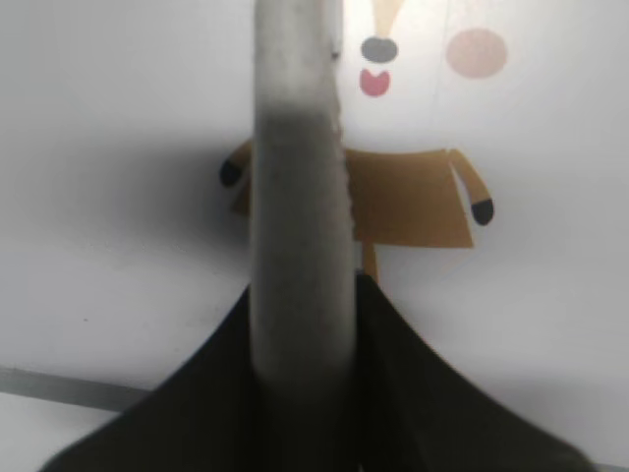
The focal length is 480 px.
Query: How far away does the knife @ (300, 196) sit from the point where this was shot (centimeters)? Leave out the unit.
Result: 8.3
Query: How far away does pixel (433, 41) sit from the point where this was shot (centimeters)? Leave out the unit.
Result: 11.0
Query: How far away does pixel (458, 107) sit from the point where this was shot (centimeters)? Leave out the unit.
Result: 11.3
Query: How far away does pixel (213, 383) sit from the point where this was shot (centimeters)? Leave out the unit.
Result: 7.5
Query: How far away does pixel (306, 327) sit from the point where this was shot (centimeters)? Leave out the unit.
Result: 8.2
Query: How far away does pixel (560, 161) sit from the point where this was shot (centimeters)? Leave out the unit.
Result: 11.4
